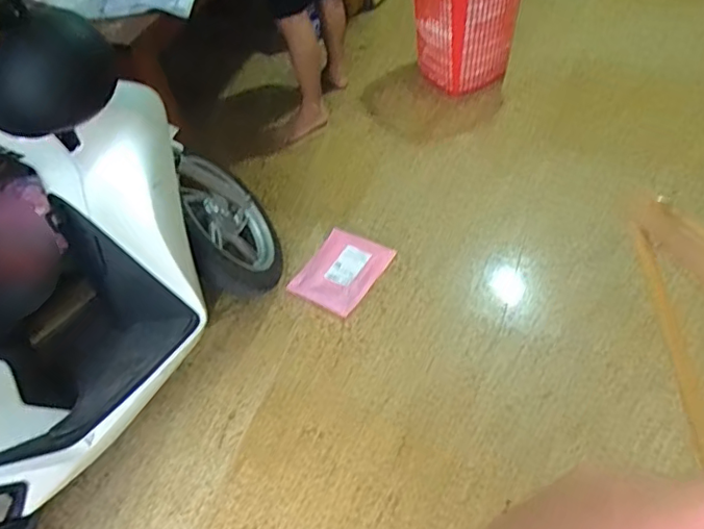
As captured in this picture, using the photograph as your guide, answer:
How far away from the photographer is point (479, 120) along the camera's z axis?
2310 millimetres

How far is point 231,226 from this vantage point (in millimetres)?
1853

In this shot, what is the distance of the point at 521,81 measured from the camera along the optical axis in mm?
2397

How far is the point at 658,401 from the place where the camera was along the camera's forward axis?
1.544 metres

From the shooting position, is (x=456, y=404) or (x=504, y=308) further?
(x=504, y=308)

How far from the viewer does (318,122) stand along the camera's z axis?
2.384 m

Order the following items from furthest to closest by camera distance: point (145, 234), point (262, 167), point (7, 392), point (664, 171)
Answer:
point (262, 167)
point (664, 171)
point (145, 234)
point (7, 392)

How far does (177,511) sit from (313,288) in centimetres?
75.3

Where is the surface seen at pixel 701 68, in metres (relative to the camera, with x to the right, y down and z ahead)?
(1.403, -0.788, 2.373)

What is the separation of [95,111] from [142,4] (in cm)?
52.8

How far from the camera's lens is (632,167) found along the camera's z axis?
205.2 cm

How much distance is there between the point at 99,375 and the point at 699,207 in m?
1.848

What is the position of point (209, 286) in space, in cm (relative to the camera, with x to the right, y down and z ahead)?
(-44.7, 7.0, 185.7)

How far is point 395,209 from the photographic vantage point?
211.8 cm

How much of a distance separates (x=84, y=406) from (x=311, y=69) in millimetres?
1522

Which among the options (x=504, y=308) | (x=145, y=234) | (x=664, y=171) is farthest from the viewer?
(x=664, y=171)

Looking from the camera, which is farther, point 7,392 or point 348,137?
point 348,137

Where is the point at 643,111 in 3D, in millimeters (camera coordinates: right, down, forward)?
(1100, -577, 2235)

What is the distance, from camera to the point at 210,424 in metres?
1.692

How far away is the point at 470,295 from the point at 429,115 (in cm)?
87.8

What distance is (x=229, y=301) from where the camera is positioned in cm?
189.9

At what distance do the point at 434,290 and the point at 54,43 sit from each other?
1.248 metres
